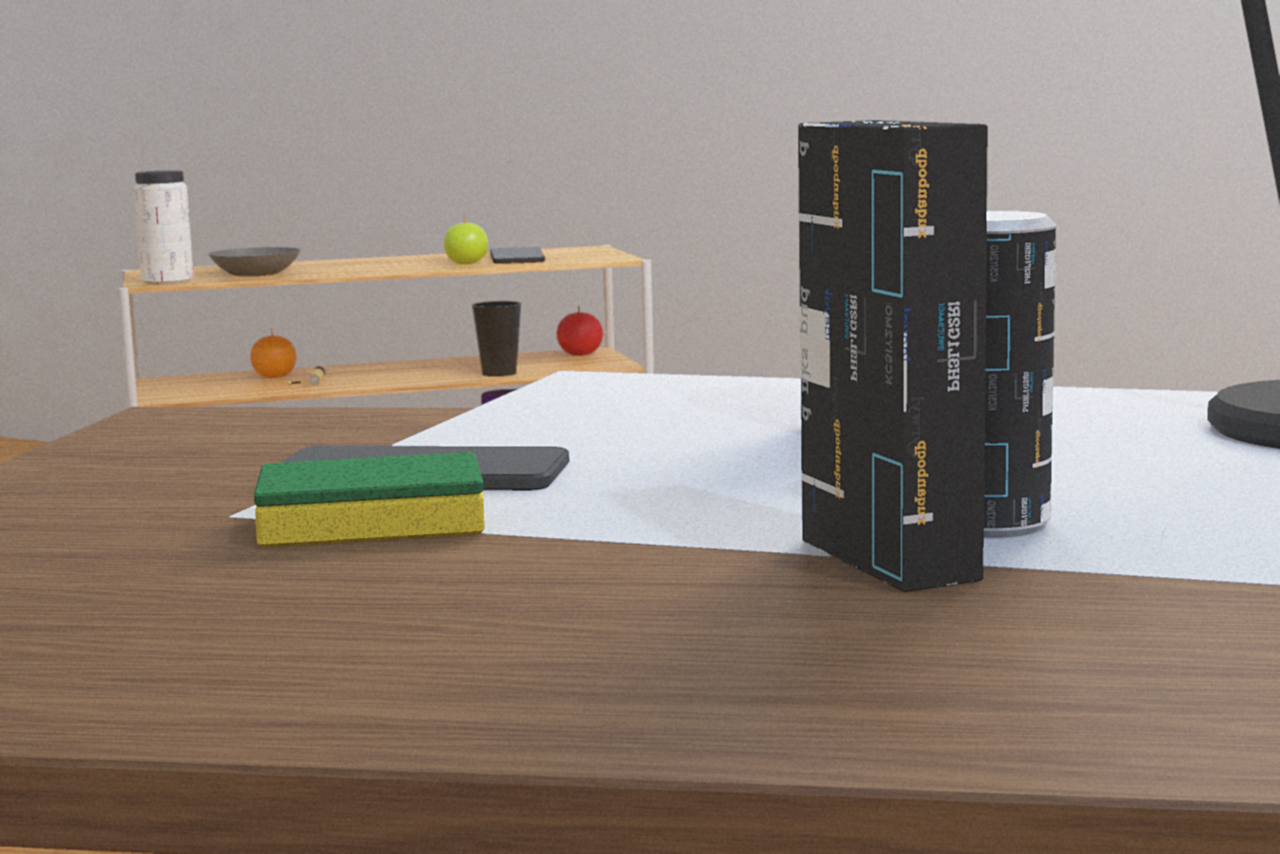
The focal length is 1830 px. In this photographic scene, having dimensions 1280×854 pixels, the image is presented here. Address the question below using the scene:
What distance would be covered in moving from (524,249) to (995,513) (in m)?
1.972

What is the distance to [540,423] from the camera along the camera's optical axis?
1.051 m

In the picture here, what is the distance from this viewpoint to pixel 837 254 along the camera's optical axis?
72.1cm

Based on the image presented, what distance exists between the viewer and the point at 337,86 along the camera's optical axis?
15.396ft

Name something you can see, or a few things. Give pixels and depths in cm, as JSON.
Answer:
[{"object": "box", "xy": [894, 346], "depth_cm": 68.6}]

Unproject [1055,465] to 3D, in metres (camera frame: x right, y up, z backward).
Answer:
(0.206, -0.019, -0.908)

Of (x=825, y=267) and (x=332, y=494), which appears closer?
(x=825, y=267)

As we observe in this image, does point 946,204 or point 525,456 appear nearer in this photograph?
point 946,204

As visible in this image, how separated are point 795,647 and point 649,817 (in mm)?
130

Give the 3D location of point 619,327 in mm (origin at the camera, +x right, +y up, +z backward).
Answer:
(-49, 239, -4391)

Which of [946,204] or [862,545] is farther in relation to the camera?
[862,545]

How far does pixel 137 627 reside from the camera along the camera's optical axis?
68.3 centimetres

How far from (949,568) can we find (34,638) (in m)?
0.344

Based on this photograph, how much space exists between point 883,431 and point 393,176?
160.18 inches

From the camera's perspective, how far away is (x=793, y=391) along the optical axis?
1.130m

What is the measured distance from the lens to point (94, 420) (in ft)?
17.633

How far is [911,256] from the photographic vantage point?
2.213 ft

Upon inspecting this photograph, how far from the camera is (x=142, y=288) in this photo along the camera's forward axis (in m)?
2.412
